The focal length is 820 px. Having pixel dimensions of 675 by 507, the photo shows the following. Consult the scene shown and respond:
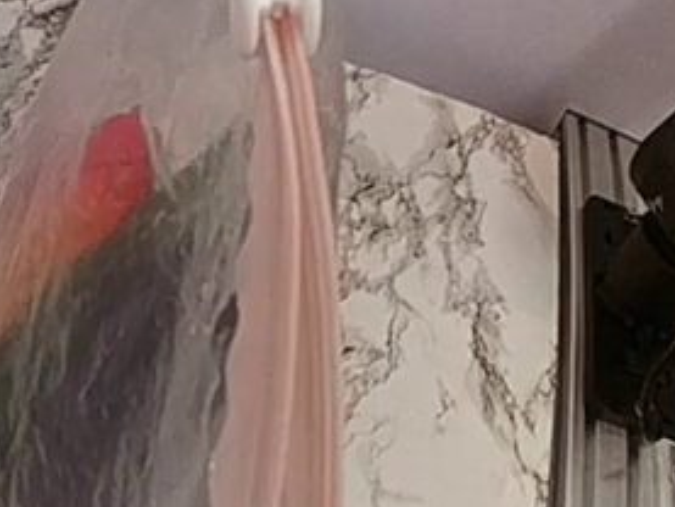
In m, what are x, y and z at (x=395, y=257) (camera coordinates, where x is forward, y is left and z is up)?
(0.501, -0.035, -0.002)

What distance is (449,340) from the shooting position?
46.7 cm

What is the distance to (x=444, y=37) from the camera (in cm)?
66.4

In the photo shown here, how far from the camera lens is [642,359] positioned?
480mm

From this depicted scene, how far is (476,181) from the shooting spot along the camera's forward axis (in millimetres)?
580

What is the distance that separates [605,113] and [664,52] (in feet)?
0.253

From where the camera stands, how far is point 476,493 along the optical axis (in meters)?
0.399

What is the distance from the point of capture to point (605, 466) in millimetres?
434

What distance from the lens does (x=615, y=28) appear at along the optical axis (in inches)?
24.78

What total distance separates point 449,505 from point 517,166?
11.73 inches

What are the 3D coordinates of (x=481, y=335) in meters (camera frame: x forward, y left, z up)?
(0.477, -0.084, -0.046)

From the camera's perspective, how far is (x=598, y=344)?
0.488 metres

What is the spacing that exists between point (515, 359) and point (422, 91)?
25.8cm

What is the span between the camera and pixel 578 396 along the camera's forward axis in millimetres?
465

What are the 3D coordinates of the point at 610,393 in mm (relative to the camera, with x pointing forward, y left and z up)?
(465, -162, -78)
